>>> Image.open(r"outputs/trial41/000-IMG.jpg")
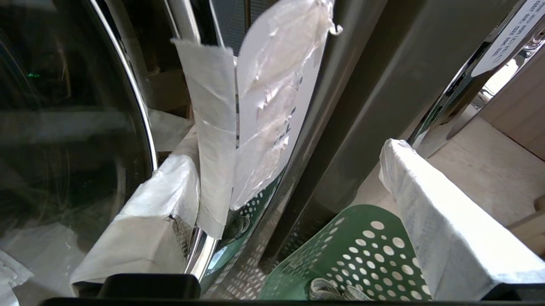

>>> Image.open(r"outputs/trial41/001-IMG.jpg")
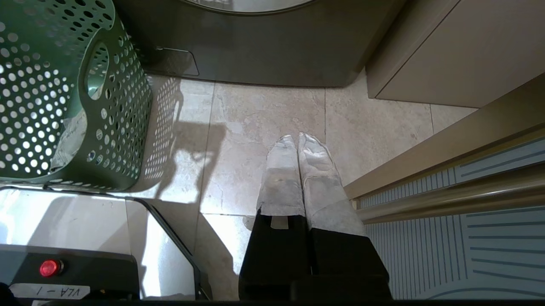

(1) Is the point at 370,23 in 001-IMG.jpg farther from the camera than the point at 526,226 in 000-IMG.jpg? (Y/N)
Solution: N.
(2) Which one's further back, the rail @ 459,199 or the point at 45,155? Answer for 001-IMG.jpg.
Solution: The point at 45,155.
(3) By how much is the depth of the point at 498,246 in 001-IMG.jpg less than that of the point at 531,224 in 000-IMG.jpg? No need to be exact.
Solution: 466 mm.
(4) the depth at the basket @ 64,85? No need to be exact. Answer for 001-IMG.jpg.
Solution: 722 mm.
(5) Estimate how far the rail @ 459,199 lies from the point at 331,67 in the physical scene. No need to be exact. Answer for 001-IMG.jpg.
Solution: 577 mm.
